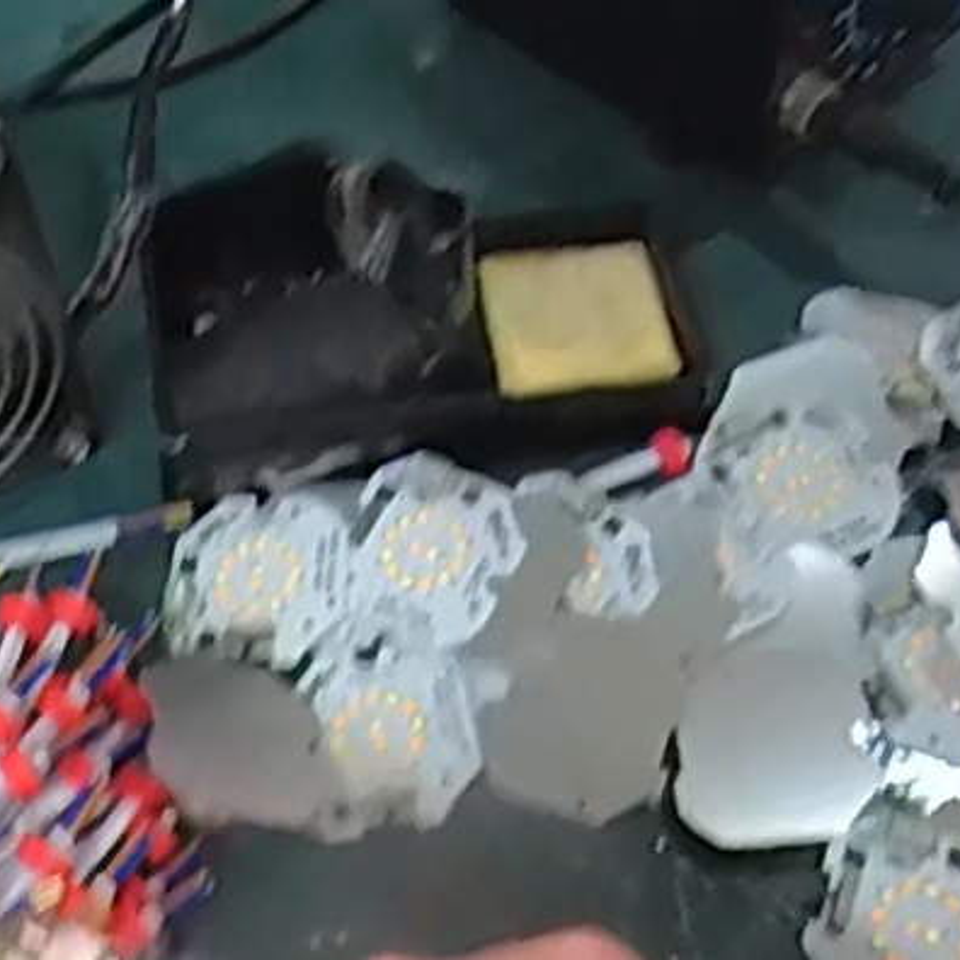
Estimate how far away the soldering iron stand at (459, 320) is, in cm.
38.6
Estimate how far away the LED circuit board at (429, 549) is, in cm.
37.1
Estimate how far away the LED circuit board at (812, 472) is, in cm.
38.2
